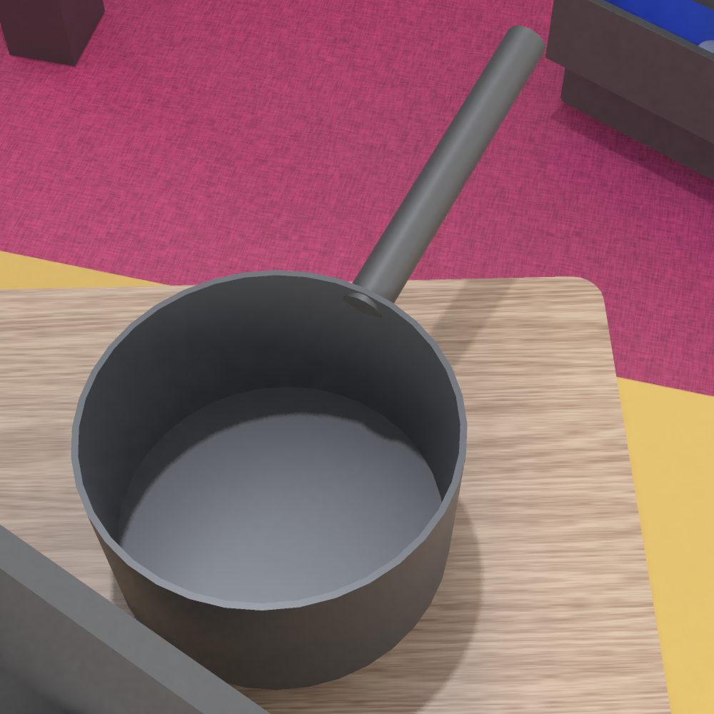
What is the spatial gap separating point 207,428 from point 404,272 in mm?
137

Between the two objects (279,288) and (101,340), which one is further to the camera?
(101,340)

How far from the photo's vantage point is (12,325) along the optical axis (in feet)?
2.326

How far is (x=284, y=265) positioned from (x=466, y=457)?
45.81 inches

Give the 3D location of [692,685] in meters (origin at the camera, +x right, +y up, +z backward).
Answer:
(0.153, -0.150, -0.594)

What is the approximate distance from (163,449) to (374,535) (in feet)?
0.383

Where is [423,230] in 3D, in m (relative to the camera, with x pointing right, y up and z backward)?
(0.031, 0.060, -0.616)

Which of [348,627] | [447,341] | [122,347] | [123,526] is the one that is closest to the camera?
[348,627]

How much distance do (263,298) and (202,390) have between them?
71 mm

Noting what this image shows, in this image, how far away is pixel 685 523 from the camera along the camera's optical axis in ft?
2.102

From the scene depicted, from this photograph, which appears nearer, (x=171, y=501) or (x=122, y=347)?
(x=122, y=347)

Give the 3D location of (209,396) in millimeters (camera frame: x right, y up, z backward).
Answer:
(-76, -20, -670)

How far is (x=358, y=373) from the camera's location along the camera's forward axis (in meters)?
0.654

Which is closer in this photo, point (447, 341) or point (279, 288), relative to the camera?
point (279, 288)

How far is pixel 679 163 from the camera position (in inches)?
74.86

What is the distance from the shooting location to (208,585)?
2.025 feet

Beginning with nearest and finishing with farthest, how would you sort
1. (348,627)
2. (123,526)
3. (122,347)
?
(348,627), (122,347), (123,526)

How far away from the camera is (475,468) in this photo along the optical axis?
2.154 ft

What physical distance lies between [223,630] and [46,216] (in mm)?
1409

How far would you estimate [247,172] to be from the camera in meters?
1.899

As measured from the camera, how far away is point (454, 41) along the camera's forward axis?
80.80 inches

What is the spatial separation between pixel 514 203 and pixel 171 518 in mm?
1298

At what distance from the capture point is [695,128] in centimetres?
172.8
